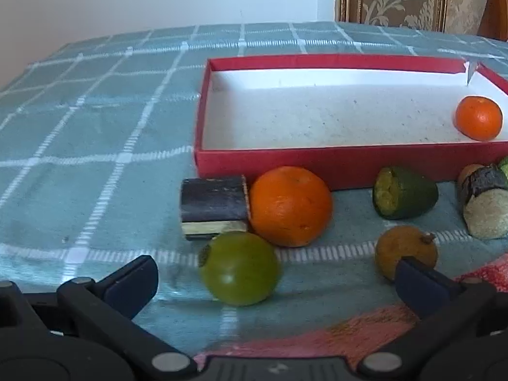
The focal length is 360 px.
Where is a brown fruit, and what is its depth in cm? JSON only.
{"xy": [404, 241], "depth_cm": 15.8}
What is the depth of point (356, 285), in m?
0.164
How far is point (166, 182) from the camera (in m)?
0.231
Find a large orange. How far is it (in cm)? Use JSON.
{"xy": [291, 203], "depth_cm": 17.0}
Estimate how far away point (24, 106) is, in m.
0.344
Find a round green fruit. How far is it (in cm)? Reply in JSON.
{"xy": [239, 265], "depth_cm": 14.3}
